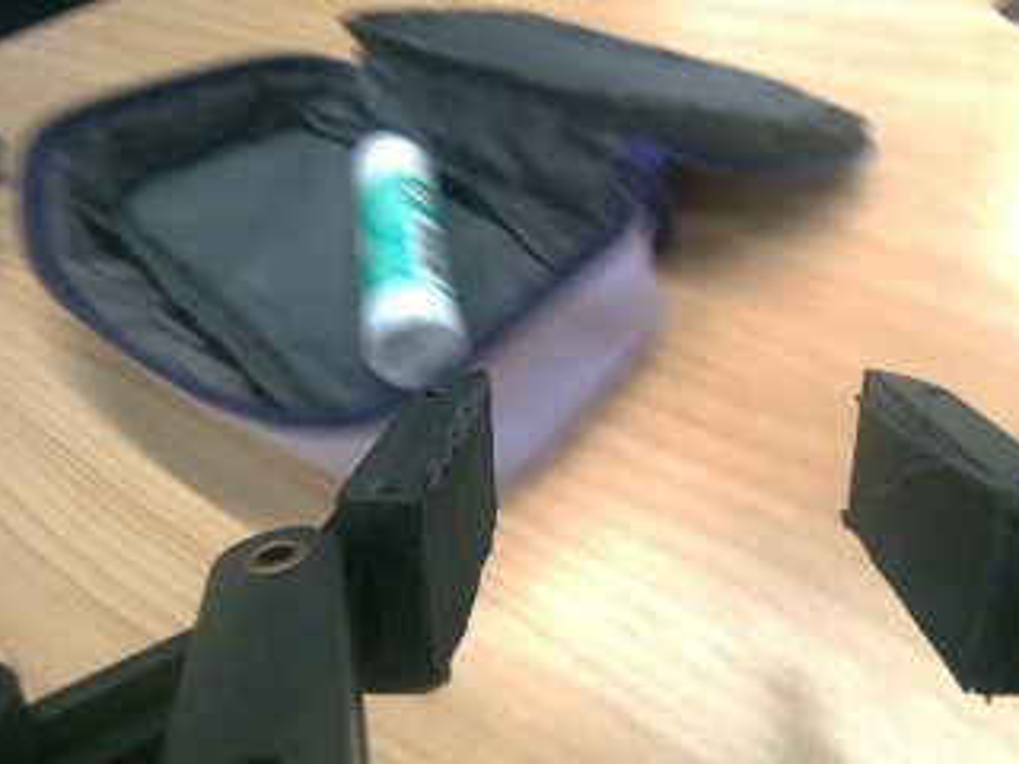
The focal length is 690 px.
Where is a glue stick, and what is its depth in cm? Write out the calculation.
Location: (412, 329)
Endpoints: (361, 262), (447, 258)
Apparent span = √((447 − 361)² + (262 − 258)²) = 86 px
True span ≈ 2.4 cm
Depth = focal length × true span / apparent span = 690 × 2.4 / 86 = 19.3 cm
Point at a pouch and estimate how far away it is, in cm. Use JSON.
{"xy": [189, 205], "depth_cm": 25.5}
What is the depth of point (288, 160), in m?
0.275
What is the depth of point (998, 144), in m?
0.253
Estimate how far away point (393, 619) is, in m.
0.070
